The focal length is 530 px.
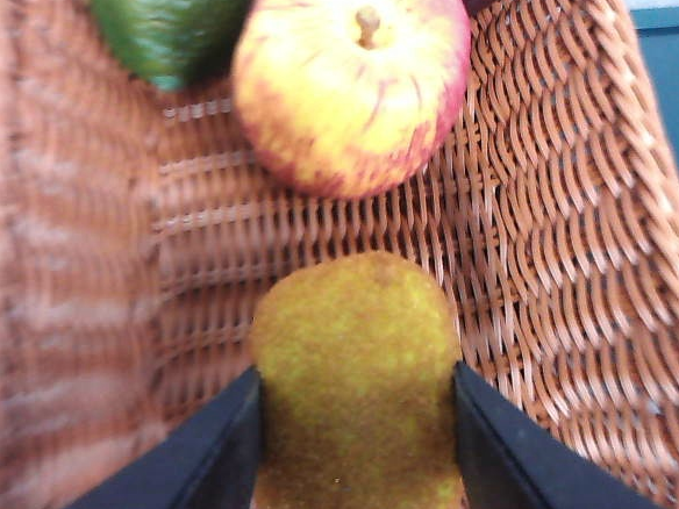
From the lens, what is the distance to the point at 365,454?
107mm

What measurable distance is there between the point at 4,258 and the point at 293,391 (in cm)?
8.7

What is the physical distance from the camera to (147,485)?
0.077 m

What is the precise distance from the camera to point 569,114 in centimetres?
17.5

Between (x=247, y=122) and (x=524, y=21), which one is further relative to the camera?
(x=524, y=21)

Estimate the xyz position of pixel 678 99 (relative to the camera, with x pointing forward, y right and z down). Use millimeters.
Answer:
(227, 149, -68)

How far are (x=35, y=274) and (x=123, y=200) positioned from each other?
0.047 meters

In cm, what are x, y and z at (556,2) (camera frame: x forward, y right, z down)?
(17.9, 7.4, -8.7)

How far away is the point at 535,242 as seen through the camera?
0.186 metres

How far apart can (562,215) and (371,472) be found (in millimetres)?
113

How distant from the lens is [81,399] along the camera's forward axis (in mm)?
151

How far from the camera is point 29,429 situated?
5.26 inches

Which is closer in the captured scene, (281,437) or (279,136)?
(281,437)

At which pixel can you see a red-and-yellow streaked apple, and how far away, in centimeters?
[351,78], 13.8 centimeters

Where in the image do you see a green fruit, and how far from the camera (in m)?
(166, 21), 0.167 m

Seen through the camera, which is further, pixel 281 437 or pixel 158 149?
pixel 158 149

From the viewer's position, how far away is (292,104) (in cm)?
14.2

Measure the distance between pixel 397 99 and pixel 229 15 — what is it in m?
0.072

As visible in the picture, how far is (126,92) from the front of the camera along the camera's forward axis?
7.48 inches
